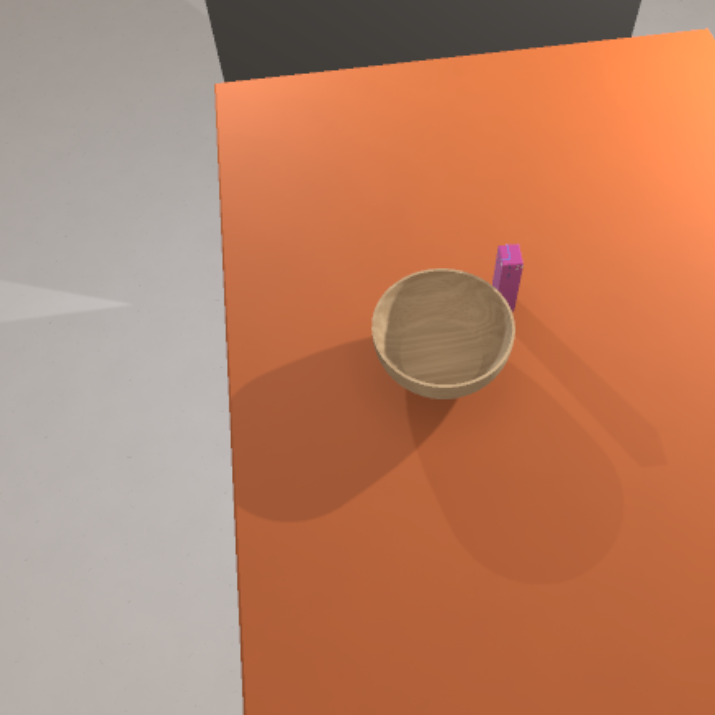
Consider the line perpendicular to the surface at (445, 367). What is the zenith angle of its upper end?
0 degrees
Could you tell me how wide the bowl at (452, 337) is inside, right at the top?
0.103 m
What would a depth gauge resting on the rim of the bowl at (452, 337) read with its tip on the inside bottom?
0.042 m
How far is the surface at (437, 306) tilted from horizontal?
50 degrees
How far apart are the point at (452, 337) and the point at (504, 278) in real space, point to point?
0.063 m
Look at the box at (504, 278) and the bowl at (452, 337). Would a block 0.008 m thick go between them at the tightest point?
yes
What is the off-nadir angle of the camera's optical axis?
32 degrees
